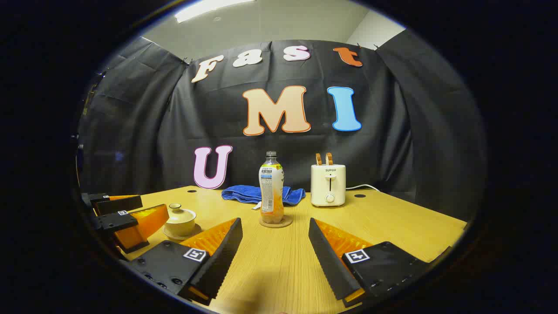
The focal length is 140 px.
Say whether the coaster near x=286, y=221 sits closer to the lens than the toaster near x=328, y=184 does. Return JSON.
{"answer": true}
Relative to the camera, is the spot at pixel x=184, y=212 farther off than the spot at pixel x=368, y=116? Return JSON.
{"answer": false}
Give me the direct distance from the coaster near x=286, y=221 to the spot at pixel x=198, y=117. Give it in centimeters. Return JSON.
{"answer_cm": 97}
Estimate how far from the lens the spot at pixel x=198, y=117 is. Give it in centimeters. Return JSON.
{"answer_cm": 86}
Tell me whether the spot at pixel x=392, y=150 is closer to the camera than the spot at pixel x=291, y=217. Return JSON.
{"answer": false}
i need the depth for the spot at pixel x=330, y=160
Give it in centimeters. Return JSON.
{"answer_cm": 55}
